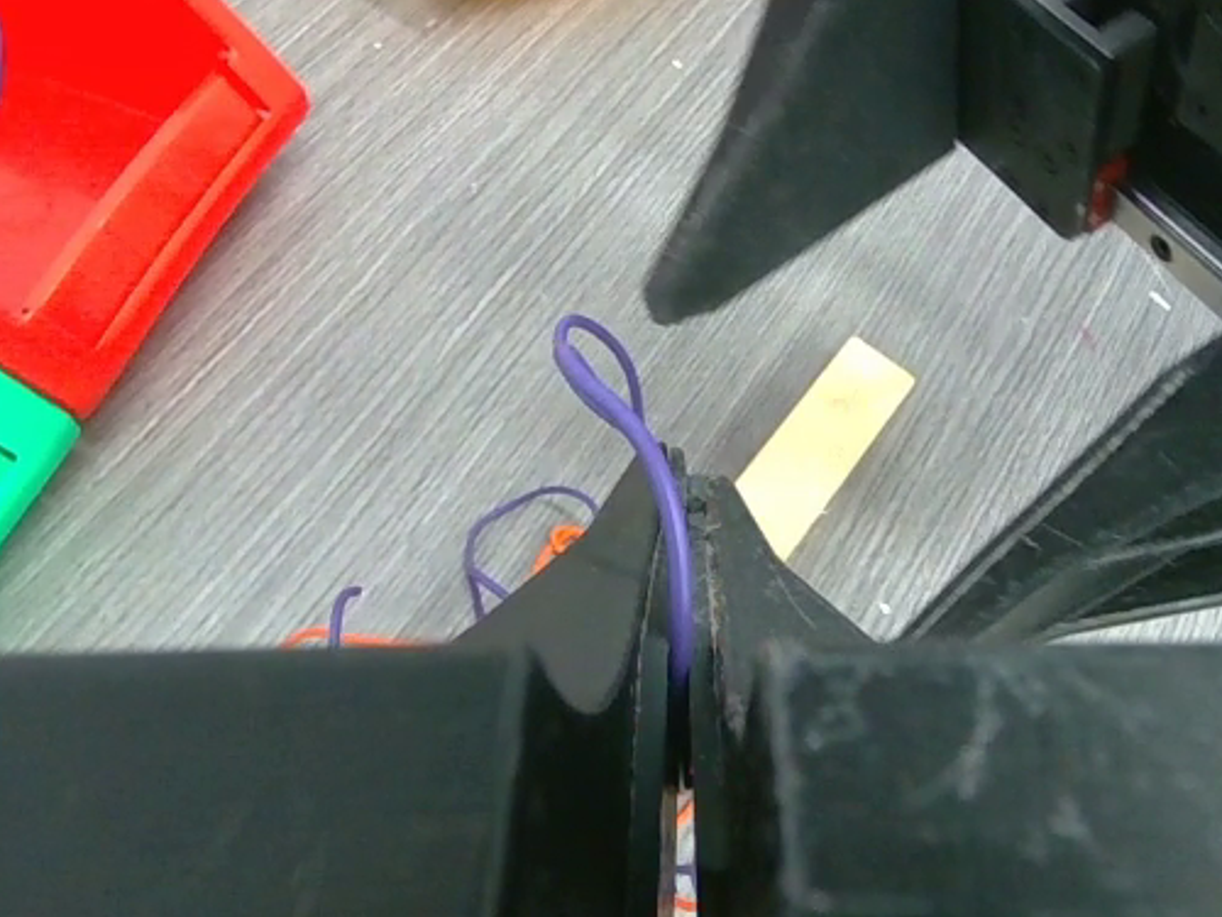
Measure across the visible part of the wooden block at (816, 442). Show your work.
Actual span: about 2.4 cm
Opposite edges: (785, 418), (851, 469)
Span in the image = sqrt((851 - 785)^2 + (469 - 418)^2) = 83 px
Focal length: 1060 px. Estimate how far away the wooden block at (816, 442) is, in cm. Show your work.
Distance from the camera = focal length * actual span / span in the image = 1060 * 2.4 / 83 = 30.7 cm
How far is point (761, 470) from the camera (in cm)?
30.6
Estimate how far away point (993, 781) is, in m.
0.032
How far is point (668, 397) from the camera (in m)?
0.329
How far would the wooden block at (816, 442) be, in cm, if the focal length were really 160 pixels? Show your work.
Distance from the camera = focal length * actual span / span in the image = 160 * 2.4 / 83 = 4.6 cm
